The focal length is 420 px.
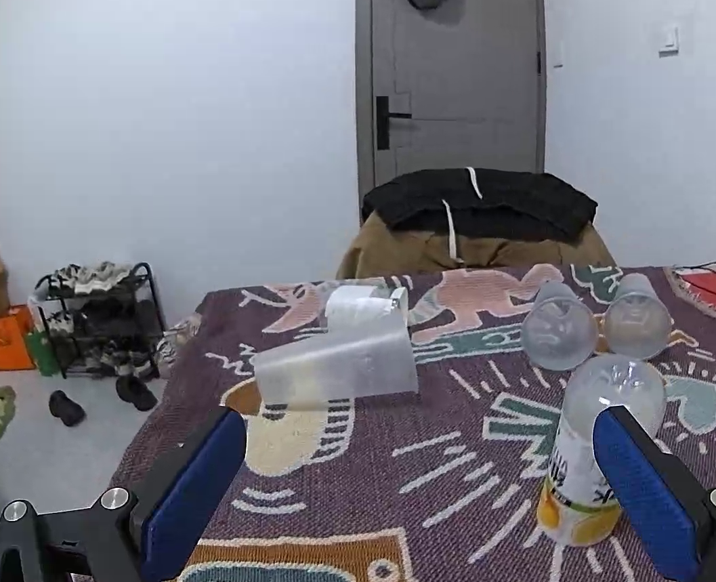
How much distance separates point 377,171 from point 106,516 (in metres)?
1.79

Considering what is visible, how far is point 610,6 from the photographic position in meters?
1.04

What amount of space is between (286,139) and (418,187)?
3.429ft

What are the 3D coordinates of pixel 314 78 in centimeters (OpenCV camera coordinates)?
(-20.7, -88.8, 159.9)

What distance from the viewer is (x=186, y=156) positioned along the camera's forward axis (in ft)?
5.48

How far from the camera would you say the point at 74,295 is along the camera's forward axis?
5.137 ft

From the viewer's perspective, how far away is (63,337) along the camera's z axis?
167.0cm

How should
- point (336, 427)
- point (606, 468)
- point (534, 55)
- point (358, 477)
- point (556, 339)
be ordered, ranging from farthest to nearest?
point (534, 55) → point (556, 339) → point (336, 427) → point (358, 477) → point (606, 468)

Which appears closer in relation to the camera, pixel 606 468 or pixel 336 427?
pixel 606 468

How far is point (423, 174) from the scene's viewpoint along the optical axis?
2.853 feet

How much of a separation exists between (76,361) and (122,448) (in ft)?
2.35

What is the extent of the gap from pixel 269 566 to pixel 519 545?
6.70 inches

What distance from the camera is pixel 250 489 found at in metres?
0.30

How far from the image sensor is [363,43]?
5.051 feet

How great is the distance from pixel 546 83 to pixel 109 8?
211.7cm

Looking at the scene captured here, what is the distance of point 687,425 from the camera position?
0.29m

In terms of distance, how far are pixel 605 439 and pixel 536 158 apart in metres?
1.97

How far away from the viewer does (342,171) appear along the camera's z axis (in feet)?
5.76

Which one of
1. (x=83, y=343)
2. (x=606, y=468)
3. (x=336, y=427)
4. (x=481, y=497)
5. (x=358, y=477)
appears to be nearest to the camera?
(x=606, y=468)

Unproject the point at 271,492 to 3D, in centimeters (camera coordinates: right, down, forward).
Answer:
(-7.3, 15.9, 30.1)

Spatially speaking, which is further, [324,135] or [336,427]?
[324,135]

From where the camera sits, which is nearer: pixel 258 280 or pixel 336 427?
pixel 336 427

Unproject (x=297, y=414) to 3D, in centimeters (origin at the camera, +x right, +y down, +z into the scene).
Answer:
(-6.1, 12.0, 39.3)
